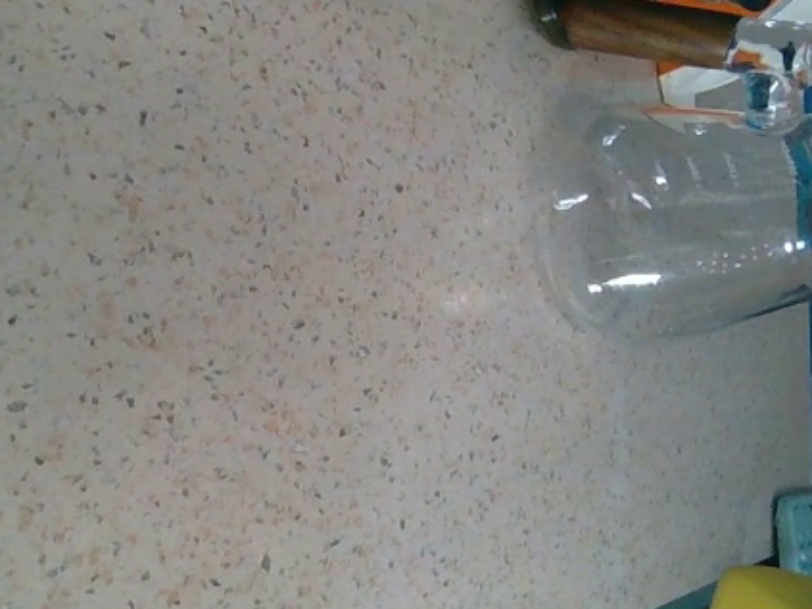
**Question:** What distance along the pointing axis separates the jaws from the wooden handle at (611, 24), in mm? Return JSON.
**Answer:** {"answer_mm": 282}

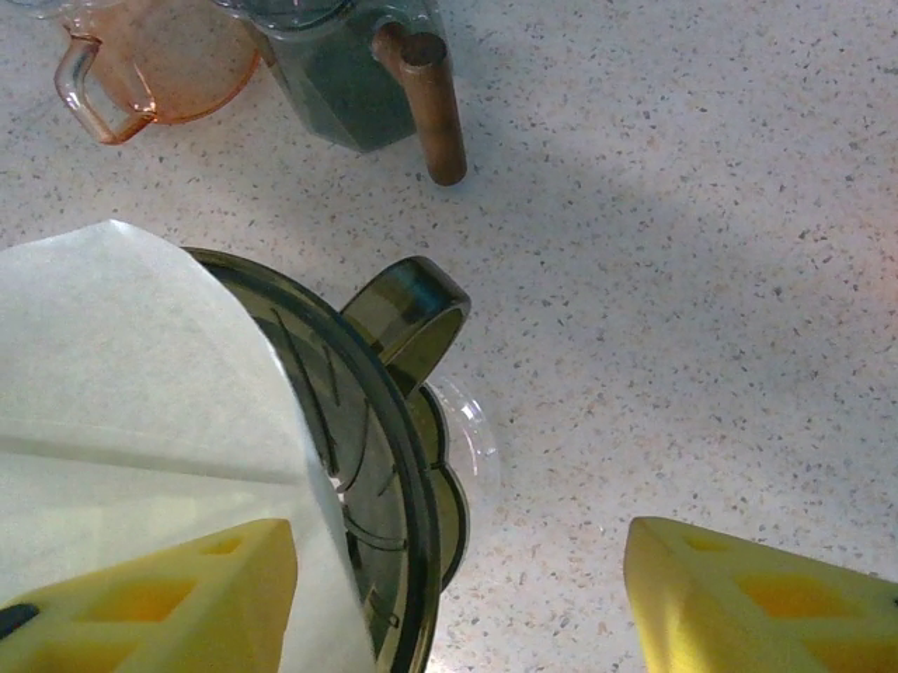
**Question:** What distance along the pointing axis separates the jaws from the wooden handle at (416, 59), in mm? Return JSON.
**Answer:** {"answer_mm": 162}

